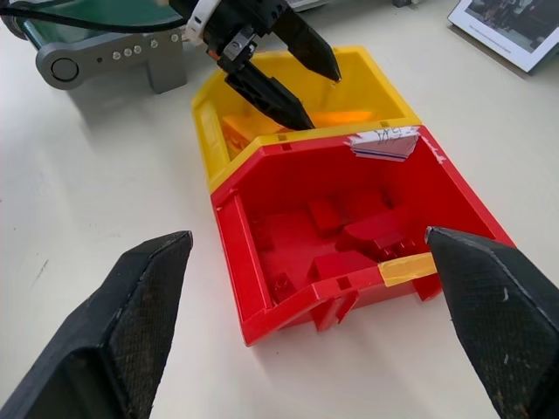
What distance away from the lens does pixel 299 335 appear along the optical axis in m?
0.25

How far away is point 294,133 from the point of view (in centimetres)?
25.6

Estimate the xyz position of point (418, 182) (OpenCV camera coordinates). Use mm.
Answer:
(115, -22, 276)

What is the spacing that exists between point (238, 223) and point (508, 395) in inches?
7.72

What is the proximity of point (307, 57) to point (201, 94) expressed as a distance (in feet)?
0.34

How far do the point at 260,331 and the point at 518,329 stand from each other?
0.16 m

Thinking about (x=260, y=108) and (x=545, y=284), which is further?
(x=260, y=108)

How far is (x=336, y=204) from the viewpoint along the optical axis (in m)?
0.30

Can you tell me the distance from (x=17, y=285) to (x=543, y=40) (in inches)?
26.04

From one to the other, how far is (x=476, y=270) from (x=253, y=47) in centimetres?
22.0

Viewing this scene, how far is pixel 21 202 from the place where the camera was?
29.5cm

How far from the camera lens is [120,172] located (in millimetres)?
323

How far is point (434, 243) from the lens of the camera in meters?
0.10

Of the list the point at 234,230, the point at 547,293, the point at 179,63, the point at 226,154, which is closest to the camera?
the point at 547,293

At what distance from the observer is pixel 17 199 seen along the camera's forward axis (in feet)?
0.97

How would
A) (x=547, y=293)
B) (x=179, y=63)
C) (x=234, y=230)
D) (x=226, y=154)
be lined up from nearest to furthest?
(x=547, y=293), (x=234, y=230), (x=226, y=154), (x=179, y=63)

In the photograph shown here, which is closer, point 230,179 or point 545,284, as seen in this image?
point 545,284

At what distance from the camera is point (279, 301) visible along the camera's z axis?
0.25 meters

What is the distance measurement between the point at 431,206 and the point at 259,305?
0.507 ft

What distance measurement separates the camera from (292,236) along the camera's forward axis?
0.29 m

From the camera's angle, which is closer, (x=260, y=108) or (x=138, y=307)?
(x=138, y=307)

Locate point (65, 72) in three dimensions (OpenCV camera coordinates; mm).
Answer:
(-191, -125, 310)

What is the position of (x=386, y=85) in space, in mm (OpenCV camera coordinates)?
(101, -112, 310)
